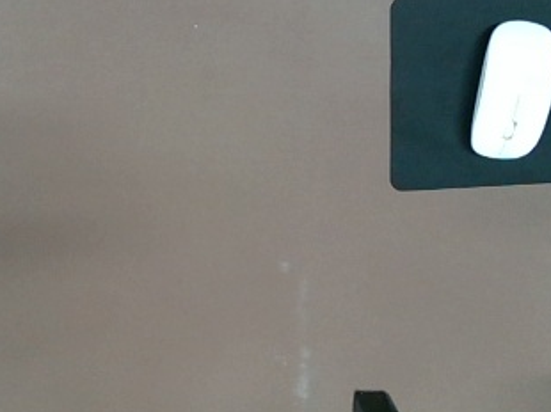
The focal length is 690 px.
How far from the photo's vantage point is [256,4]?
53.7cm

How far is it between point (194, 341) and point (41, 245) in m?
0.161

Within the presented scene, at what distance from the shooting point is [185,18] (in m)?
0.533

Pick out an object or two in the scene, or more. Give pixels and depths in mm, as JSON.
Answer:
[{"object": "white oval mouse", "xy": [514, 89], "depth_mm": 561}]

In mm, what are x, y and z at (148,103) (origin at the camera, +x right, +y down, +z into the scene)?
(-104, -84, 552)

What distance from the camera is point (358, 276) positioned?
624mm

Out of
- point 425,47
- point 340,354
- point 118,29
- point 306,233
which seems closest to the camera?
point 118,29

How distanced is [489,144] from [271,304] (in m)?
0.229

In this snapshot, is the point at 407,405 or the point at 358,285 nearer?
the point at 358,285

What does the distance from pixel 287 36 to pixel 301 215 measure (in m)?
0.153

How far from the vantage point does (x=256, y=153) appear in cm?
57.7

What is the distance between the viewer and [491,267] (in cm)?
63.5

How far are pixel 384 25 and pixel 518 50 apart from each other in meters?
0.104

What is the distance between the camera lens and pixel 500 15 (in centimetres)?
56.2

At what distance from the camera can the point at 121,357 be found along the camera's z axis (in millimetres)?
625

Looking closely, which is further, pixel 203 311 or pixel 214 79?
pixel 203 311

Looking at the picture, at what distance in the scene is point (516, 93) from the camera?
1.846 feet

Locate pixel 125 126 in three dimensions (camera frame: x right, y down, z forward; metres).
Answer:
(-0.124, -0.065, 0.556)
